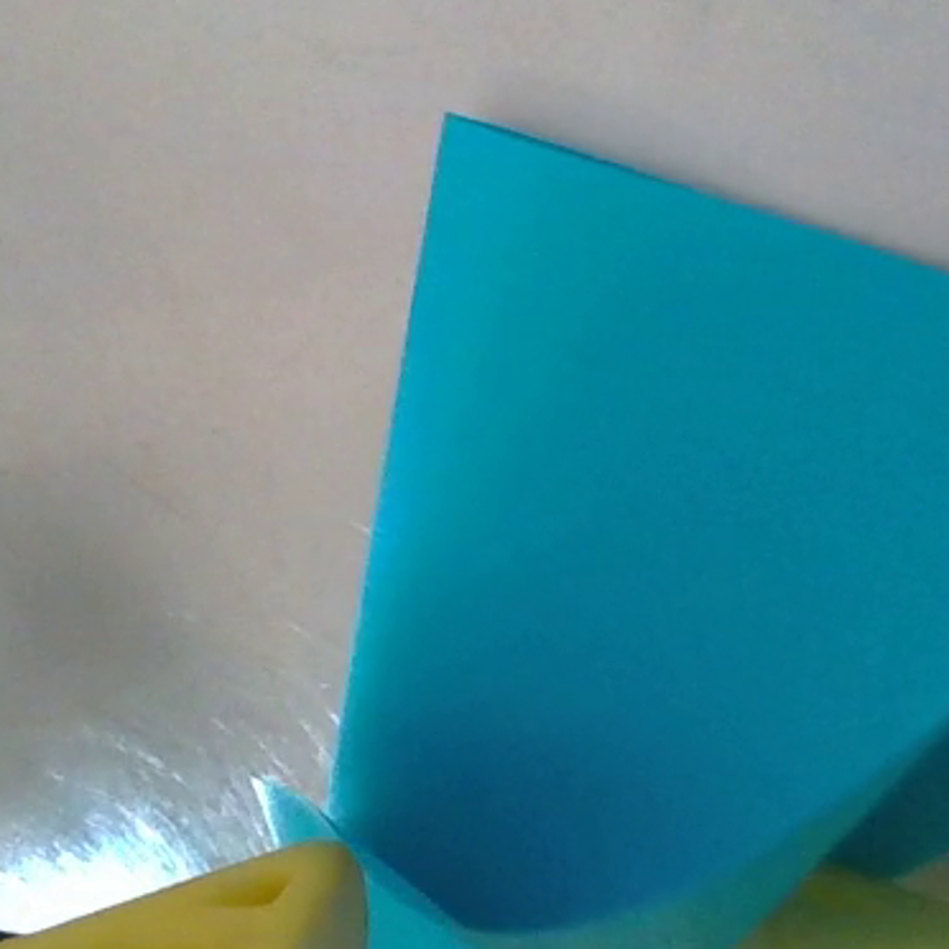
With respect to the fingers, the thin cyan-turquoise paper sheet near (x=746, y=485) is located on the right.
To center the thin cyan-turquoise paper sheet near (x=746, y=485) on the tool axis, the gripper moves 1.7 cm right and 3.7 cm up.
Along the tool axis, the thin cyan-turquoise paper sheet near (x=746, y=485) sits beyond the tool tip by 1 centimeter.
